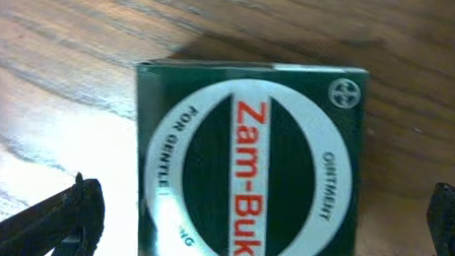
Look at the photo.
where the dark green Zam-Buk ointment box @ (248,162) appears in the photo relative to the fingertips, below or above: above
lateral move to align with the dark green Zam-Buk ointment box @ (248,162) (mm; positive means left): 4
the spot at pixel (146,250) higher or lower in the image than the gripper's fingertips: lower
